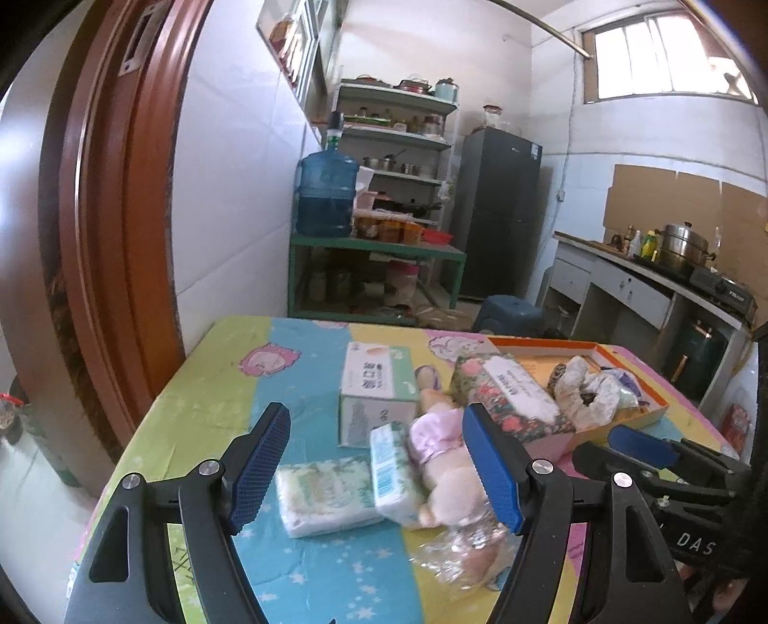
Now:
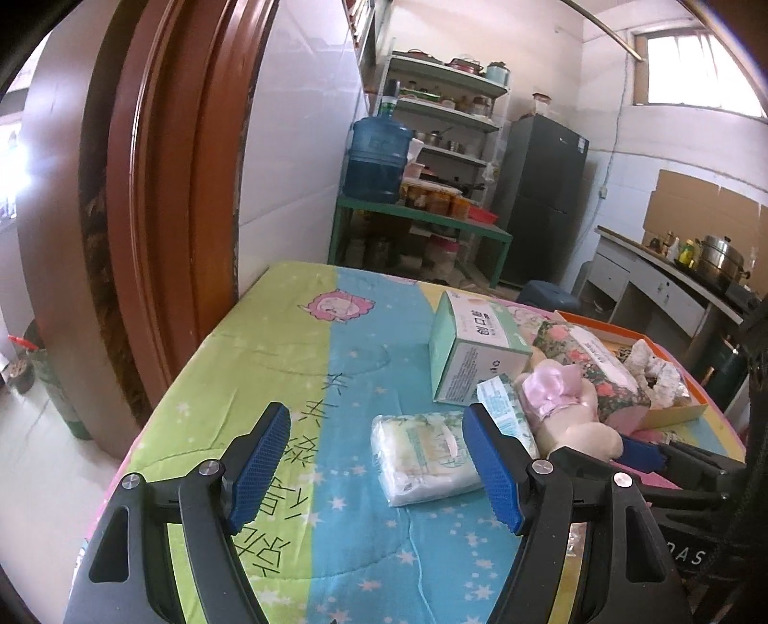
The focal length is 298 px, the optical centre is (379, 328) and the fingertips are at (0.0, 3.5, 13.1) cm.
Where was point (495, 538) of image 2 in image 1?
[380, 568]
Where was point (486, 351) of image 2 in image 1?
[371, 403]
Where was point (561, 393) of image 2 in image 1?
[440, 439]
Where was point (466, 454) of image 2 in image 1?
[352, 495]
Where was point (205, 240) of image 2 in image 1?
[146, 314]
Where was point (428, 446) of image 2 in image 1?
[317, 490]
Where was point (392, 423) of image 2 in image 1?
[288, 471]
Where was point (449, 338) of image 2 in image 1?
[340, 393]
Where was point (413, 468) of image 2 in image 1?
[302, 508]
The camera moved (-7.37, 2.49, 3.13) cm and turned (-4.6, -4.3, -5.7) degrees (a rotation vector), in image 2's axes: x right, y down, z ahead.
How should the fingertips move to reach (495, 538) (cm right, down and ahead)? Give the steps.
Match in image 1: (380, 568)
Lens distortion: too large to triangulate
Depth: about 13.8 cm
Right of the camera: about 7.1 cm
Down from the camera: about 12.9 cm
From the fingertips = (right, down, depth) - fingertips = (7.1, 12.9, 13.8) - (0.0, 3.5, 13.1) = (7.1, 9.4, 0.7) cm
If I closed now, would that point be between the fingertips? no
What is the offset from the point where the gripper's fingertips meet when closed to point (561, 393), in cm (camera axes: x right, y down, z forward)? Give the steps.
Match in image 1: (440, 439)
Lens distortion: too large to triangulate
Depth: about 17.2 cm
Right of the camera: about 12.5 cm
Down from the camera: about 4.4 cm
From the fingertips = (right, down, depth) - fingertips = (12.5, 4.4, 17.2) - (0.0, 3.5, 13.1) = (12.5, 0.9, 4.1) cm
If I closed now, would that point be between the fingertips? no
